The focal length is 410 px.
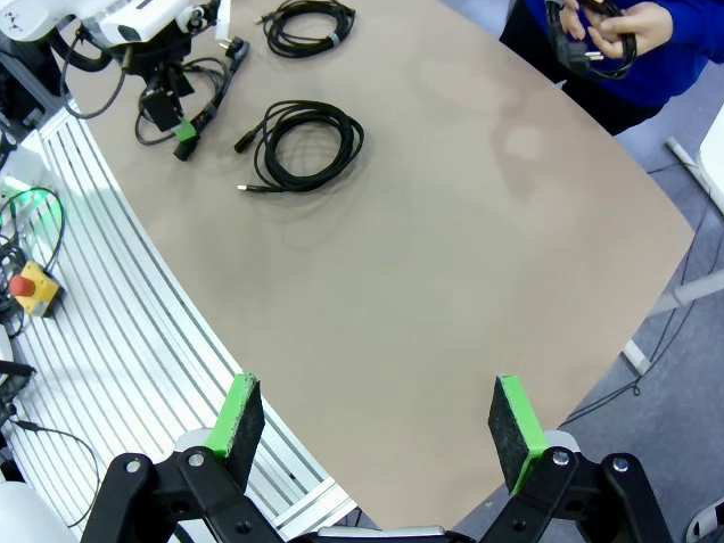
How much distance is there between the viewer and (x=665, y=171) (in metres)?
1.48

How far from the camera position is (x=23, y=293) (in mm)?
544

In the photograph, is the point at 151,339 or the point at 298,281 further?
the point at 151,339

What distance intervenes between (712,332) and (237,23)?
193.9 cm

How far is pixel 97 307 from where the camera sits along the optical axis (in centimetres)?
62.9

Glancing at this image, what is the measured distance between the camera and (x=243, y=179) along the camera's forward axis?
51.4cm

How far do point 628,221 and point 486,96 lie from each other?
0.877 feet

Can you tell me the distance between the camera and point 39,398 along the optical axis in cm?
58.5

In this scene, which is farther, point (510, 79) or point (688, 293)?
point (688, 293)

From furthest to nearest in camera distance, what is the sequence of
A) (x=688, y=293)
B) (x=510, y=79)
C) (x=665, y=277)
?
1. (x=688, y=293)
2. (x=510, y=79)
3. (x=665, y=277)

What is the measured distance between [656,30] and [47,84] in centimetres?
232.5

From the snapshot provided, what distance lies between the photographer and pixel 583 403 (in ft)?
4.09

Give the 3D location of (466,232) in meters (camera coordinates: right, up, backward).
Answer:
(0.125, 0.047, -0.484)

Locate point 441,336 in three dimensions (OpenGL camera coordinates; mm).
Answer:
(88, -72, -453)

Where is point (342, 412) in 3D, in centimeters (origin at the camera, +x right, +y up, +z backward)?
(-2.2, -15.4, -43.4)

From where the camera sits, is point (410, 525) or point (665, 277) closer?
point (410, 525)

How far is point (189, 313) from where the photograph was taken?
621 millimetres

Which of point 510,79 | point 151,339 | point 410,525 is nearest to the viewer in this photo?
point 410,525

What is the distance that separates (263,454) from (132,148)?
0.50 meters

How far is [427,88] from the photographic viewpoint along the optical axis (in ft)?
1.78

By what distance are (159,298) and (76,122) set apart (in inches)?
20.57

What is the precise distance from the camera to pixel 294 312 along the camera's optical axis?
46.5cm

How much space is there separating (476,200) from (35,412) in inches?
33.38
